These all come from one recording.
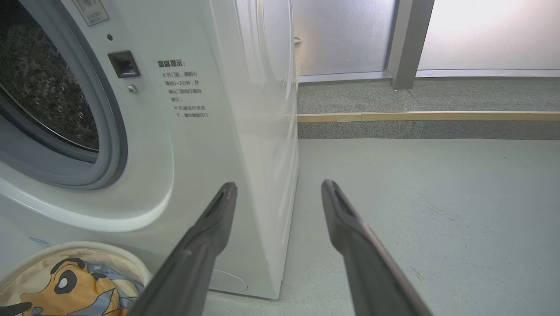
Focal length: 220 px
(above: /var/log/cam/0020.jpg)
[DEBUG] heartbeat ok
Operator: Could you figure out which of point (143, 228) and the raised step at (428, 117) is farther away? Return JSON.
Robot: {"result": "raised step at (428, 117)"}
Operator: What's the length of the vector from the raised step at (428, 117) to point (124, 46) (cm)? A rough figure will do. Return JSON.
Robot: {"result_cm": 97}
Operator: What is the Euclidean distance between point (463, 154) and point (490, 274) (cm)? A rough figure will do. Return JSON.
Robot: {"result_cm": 49}
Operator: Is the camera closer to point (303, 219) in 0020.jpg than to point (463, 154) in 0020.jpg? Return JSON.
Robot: {"result": true}
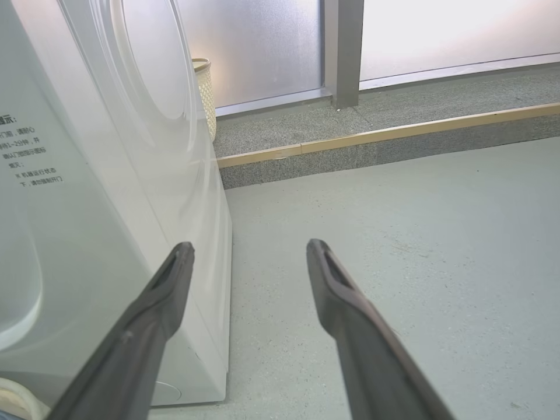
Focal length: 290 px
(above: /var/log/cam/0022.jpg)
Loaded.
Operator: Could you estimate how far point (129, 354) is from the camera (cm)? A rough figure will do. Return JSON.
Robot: {"result_cm": 6}
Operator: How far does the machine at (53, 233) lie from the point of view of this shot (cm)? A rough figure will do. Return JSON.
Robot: {"result_cm": 20}
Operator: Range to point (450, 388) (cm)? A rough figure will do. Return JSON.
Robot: {"result_cm": 47}
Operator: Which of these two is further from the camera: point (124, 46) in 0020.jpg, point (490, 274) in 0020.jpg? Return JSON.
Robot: {"result": "point (490, 274) in 0020.jpg"}
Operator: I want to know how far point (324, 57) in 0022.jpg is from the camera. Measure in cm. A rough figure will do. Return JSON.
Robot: {"result_cm": 107}
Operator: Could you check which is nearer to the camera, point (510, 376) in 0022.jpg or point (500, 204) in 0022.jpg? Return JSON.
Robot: {"result": "point (510, 376) in 0022.jpg"}
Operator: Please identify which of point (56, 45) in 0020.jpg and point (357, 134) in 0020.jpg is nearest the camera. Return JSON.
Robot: {"result": "point (56, 45) in 0020.jpg"}
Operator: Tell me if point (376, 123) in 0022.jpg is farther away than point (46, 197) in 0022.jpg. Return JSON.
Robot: {"result": true}
